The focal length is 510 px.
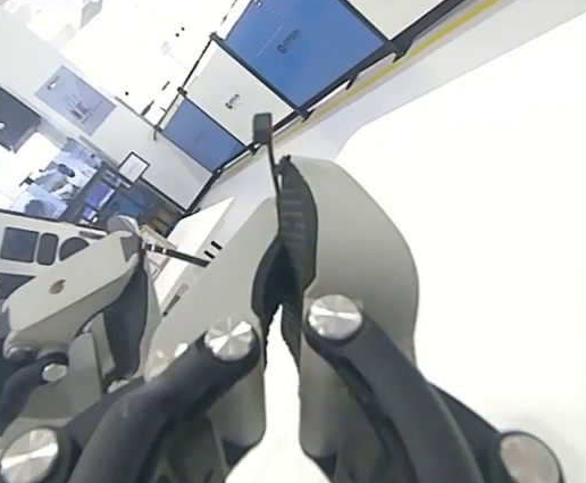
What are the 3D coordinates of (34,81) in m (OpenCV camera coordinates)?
(-1.952, -1.238, 3.828)

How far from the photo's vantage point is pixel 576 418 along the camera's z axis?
23.1 centimetres

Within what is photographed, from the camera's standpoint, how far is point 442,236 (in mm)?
402

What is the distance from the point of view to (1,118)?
12.833ft

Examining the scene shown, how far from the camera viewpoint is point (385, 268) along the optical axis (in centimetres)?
10.4

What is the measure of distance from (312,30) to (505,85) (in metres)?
3.147

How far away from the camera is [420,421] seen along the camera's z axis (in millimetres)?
73

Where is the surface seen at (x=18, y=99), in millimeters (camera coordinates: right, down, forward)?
(-2082, -1106, 3867)

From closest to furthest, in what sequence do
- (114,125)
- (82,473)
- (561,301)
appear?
(82,473) → (561,301) → (114,125)

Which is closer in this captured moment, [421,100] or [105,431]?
[105,431]

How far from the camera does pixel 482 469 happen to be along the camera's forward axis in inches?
2.82

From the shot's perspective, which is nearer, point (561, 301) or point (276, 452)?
point (561, 301)

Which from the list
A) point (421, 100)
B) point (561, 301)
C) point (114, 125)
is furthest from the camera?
point (114, 125)

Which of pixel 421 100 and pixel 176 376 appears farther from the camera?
pixel 421 100

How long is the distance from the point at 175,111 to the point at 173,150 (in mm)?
360

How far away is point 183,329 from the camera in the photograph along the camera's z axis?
0.096 m

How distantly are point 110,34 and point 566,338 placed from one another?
580.4cm

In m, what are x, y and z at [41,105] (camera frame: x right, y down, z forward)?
(-1.930, -1.074, 3.904)

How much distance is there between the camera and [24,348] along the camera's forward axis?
17.5cm

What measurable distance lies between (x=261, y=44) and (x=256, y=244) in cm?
386.7

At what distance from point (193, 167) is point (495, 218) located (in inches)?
179.98

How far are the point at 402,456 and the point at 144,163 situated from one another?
179.59 inches

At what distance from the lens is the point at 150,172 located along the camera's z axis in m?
4.436
